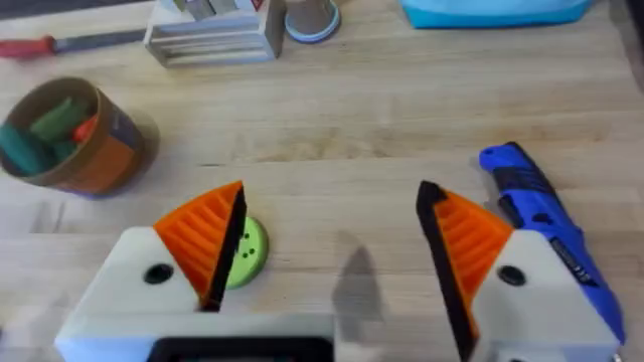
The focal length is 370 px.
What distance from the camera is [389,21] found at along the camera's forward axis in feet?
1.701

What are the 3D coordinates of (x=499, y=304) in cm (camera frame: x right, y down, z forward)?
(6.5, 4.8, 13.7)

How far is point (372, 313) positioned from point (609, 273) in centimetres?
23.0

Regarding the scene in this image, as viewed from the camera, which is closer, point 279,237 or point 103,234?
point 279,237

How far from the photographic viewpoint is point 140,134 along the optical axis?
511mm

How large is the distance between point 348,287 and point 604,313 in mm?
225

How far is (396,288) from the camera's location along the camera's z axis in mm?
383

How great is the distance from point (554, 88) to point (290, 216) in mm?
347

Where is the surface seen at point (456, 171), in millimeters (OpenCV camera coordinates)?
(148, -5, 418)

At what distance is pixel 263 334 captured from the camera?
107mm

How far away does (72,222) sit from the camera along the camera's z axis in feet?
1.616

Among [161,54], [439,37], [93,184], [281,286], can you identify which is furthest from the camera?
[161,54]

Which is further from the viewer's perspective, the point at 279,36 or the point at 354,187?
the point at 279,36

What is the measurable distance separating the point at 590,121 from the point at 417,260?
0.824 feet

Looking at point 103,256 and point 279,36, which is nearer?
point 103,256

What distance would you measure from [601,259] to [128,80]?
65.6 centimetres

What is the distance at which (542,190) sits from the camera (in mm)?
356

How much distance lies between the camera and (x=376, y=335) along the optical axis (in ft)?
1.214

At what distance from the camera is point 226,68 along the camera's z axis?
0.543 meters

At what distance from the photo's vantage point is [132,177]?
19.70 inches

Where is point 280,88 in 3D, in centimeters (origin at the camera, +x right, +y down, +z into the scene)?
(-6.4, -12.0, 51.0)

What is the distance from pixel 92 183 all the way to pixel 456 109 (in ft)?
1.490

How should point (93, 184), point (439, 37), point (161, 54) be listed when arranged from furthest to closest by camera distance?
point (161, 54)
point (439, 37)
point (93, 184)
